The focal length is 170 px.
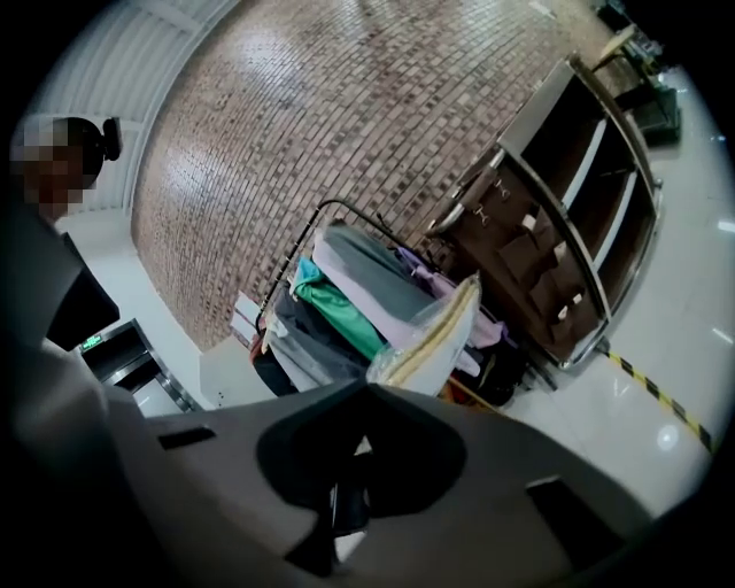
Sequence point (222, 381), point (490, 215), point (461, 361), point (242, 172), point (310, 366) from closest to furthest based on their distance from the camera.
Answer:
point (490, 215) → point (461, 361) → point (310, 366) → point (242, 172) → point (222, 381)

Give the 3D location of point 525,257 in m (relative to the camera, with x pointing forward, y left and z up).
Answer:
(0.412, -0.480, 0.098)

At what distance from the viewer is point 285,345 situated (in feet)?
2.746

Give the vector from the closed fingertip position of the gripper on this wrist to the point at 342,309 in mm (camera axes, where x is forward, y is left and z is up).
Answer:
(549, 87, -22)

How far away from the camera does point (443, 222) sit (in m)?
0.475

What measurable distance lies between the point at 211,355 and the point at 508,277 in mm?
2141

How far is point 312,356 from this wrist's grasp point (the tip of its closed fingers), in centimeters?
69.9

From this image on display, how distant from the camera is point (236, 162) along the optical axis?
0.952 meters

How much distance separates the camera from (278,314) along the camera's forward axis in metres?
0.694

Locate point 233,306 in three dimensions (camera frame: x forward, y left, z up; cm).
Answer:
(134.8, 122.0, -14.8)

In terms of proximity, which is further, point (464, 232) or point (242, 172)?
point (242, 172)

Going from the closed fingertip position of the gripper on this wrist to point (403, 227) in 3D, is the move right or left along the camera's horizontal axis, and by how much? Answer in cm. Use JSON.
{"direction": "right", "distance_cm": 21.1}

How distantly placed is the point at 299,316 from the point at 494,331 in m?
0.831

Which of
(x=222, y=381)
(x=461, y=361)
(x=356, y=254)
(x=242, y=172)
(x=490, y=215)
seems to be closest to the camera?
(x=490, y=215)

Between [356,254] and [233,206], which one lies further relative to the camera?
[233,206]

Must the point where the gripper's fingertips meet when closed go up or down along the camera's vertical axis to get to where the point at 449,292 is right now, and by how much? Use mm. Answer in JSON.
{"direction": "up", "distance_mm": 44}

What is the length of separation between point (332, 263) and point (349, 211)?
52.0cm

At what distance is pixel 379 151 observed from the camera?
2.679 feet

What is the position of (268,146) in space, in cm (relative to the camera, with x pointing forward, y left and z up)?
(88.8, 68.2, 99.0)

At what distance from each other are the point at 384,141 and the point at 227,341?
6.800 feet

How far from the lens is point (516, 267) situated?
1.420ft

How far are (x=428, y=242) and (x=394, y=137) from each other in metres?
0.640

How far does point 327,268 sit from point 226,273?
1.272 meters

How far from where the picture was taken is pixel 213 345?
1.635 meters

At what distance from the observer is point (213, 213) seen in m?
1.112

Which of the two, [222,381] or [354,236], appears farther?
[222,381]

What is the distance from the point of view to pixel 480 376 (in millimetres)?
759
